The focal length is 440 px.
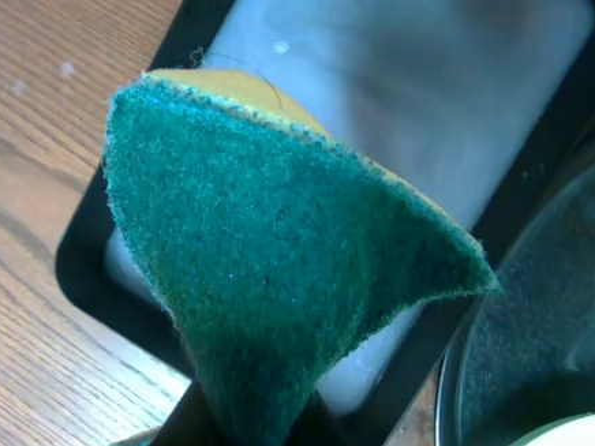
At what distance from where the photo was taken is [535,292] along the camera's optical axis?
24.1 centimetres

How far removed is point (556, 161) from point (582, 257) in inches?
2.49

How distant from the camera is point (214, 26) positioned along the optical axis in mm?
238

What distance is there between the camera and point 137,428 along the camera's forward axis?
0.855 feet

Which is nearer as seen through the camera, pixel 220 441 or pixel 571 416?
pixel 220 441

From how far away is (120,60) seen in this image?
0.25 m

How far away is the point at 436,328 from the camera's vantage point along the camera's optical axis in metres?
0.23

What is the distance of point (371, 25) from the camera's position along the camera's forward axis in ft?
0.79

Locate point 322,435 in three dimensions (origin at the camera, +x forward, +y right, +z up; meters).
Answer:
(0.063, 0.003, -0.030)

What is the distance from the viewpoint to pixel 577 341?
0.24m

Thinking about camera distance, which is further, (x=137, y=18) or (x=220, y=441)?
(x=137, y=18)

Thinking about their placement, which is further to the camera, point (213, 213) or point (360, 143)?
point (360, 143)

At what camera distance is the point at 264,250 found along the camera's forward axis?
6.9 cm

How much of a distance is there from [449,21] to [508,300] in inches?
5.86

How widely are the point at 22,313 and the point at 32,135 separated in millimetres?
111

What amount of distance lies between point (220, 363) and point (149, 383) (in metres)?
0.22

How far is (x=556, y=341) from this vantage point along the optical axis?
242 millimetres

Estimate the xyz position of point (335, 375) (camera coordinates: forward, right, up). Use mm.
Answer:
(247, 20, -84)

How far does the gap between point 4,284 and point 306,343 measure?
269 millimetres

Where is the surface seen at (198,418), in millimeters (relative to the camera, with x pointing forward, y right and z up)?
(66, -15, -30)

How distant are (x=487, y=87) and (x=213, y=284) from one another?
0.22m
